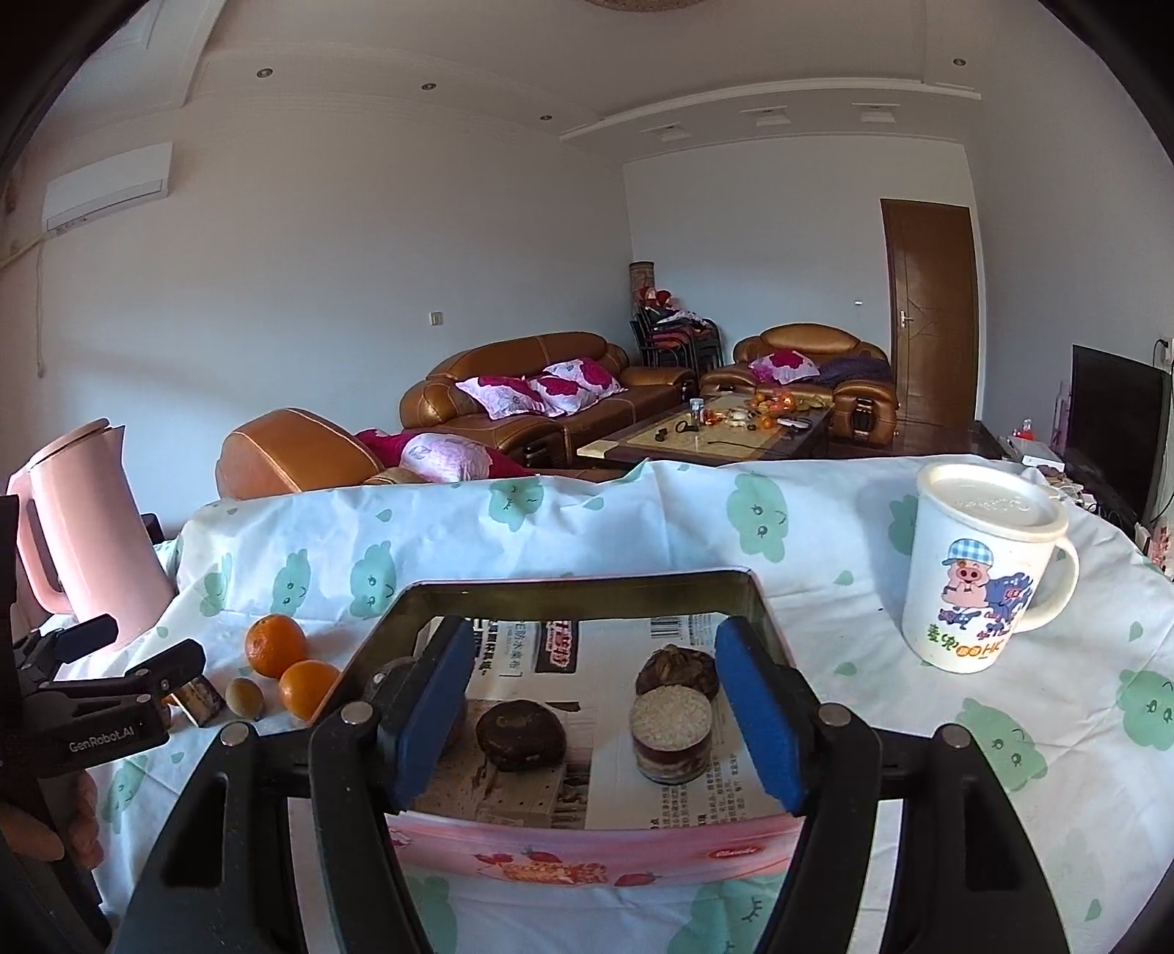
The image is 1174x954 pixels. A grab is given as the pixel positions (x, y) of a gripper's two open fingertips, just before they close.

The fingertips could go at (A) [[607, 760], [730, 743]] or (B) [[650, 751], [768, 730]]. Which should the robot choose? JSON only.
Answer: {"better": "A", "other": "finger_hits_object"}

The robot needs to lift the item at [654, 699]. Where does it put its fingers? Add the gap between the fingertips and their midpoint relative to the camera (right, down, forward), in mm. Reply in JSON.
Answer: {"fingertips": [[606, 747], [734, 748]], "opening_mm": 56, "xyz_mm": [34, 106, 173]}

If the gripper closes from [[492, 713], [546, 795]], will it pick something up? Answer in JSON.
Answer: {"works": true}

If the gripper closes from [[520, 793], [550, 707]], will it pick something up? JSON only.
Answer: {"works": true}

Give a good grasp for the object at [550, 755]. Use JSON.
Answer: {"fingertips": [[462, 762], [586, 729]]}

